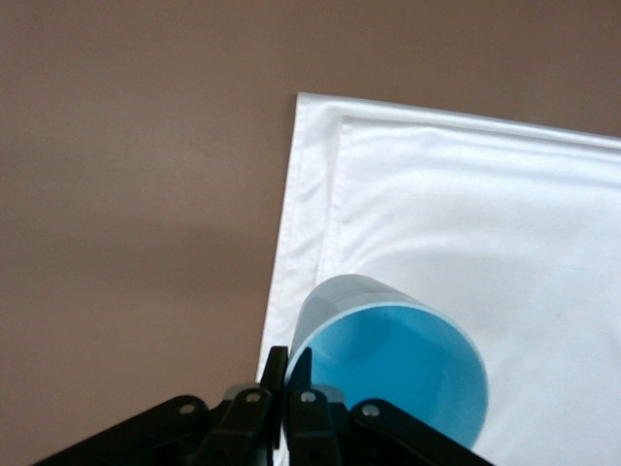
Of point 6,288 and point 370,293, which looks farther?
point 6,288

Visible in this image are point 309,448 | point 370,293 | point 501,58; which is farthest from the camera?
point 501,58

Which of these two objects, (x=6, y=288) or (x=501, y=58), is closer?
(x=501, y=58)

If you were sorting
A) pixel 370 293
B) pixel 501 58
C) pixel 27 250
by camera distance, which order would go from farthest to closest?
pixel 27 250 > pixel 501 58 > pixel 370 293

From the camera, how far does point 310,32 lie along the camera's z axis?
338 mm

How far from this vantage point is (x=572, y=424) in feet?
1.266

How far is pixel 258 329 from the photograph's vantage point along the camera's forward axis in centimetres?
37.7

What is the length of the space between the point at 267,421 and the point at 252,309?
271 mm

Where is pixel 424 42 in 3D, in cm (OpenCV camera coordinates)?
(10.0, -17.6, 33.7)

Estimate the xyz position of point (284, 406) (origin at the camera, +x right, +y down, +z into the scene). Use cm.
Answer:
(-1.0, 6.0, 13.3)

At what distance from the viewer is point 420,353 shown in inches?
7.39

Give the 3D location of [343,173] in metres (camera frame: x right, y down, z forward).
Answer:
(0.028, -0.059, 0.350)

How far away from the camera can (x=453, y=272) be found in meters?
0.365

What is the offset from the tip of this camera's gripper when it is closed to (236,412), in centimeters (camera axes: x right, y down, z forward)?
(-1.2, -1.1, -5.5)

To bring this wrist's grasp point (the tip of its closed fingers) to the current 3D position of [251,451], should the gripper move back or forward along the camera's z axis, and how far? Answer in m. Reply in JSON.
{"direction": "back", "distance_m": 0.075}

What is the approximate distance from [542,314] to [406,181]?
0.629ft

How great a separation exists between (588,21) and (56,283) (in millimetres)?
556

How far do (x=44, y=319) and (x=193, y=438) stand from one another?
14.30 inches

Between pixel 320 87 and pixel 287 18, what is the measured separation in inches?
2.65

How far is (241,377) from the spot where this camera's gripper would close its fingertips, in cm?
24.3

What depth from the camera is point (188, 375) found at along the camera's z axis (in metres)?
0.385

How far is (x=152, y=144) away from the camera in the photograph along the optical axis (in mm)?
353

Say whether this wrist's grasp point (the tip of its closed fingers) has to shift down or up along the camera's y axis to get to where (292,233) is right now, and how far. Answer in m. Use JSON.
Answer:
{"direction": "up", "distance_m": 0.066}

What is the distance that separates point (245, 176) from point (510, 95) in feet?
0.842

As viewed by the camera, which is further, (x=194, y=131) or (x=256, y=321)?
(x=256, y=321)

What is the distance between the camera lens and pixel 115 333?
0.379 m

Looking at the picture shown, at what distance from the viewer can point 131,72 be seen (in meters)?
0.345
